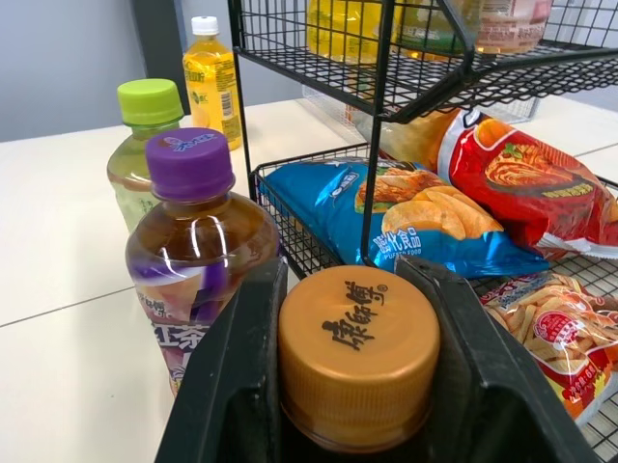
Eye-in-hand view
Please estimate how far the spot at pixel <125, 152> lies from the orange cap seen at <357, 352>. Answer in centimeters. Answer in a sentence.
I'd say 19.9 cm.
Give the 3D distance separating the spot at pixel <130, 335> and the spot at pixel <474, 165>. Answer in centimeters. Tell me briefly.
Roughly 27.7 cm.
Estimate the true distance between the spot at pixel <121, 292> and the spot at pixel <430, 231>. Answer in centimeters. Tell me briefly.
Just about 23.5 cm.
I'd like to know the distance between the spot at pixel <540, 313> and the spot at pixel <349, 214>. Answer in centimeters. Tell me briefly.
Around 11.5 cm.
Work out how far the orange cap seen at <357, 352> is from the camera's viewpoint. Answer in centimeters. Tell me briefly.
Looks like 6.3 cm.
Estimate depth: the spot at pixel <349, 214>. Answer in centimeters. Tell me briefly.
Looks like 23.6 cm.
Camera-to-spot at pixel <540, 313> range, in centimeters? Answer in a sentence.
The camera is 18.8 cm from the spot at pixel <540, 313>.
